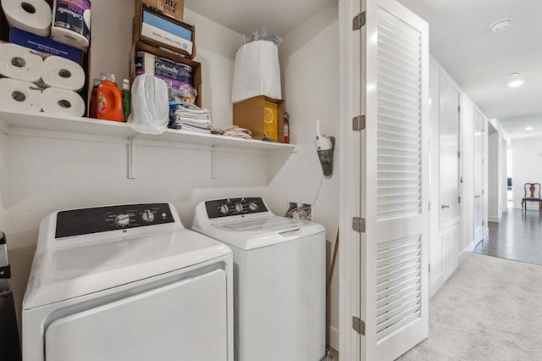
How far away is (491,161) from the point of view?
242 inches

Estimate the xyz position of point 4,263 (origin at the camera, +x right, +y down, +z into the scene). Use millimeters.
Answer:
(-983, 305, 900)

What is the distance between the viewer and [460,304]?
234cm

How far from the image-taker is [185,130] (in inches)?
58.1

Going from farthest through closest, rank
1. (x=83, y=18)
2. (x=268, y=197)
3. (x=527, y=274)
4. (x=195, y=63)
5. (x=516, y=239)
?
(x=516, y=239)
(x=527, y=274)
(x=268, y=197)
(x=195, y=63)
(x=83, y=18)

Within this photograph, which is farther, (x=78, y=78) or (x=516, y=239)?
(x=516, y=239)

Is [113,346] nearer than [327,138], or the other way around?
[113,346]

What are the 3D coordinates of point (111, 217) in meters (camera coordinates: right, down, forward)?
(-0.86, 0.20, 1.32)

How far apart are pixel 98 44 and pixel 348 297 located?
7.22ft

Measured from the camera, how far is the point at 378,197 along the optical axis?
4.99ft

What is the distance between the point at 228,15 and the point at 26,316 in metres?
2.12

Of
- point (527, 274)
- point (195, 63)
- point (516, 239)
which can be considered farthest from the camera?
point (516, 239)

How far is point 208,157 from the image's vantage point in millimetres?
1962

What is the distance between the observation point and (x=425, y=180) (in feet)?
6.13

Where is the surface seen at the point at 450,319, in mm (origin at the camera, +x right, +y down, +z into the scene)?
(1550, 1200, 2102)

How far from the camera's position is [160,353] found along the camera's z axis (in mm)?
913

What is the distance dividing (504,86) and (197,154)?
4351 mm

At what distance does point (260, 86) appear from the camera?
1840 millimetres

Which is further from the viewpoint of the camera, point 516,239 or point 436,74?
point 516,239

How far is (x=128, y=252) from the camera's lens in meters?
1.03

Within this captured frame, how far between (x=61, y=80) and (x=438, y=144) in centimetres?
324

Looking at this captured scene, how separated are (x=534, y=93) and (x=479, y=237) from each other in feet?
8.10

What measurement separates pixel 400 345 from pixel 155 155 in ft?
6.92
